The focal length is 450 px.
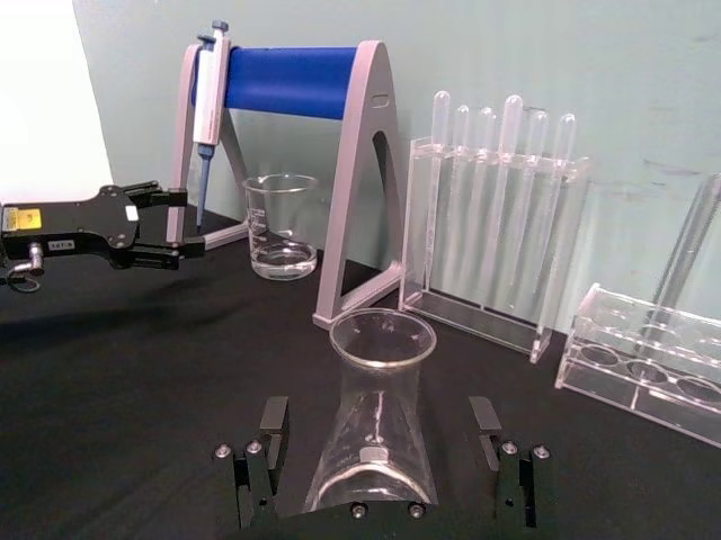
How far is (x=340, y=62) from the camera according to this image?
42.2 cm

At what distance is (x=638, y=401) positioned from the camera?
364mm

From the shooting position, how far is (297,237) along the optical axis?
56.0 cm

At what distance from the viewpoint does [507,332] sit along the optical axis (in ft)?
1.489

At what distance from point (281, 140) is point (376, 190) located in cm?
18.5

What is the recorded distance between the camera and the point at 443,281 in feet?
1.766

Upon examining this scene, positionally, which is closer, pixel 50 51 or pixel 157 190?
pixel 157 190

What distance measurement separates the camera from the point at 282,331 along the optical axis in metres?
0.457

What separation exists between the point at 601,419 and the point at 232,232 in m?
0.540

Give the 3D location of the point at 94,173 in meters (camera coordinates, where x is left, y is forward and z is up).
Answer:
(0.609, 1.017, 0.224)

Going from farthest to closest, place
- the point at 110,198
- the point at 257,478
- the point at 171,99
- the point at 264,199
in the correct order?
the point at 171,99
the point at 264,199
the point at 110,198
the point at 257,478

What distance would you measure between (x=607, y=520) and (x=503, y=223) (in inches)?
10.99

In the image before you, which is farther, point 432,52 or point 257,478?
point 432,52

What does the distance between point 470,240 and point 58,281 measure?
1.645 ft

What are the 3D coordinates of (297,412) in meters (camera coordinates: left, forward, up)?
(0.047, 0.353, -0.113)

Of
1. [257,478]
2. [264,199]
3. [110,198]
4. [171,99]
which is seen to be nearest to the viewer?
[257,478]

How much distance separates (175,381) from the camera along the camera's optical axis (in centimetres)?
38.4

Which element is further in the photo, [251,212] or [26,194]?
[26,194]

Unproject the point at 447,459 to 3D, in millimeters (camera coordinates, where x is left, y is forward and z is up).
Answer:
(-64, 316, -135)

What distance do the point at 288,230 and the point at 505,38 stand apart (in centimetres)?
30.9

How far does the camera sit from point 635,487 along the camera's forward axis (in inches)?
11.74

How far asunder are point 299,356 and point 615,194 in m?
0.324

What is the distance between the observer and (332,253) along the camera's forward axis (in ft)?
1.460
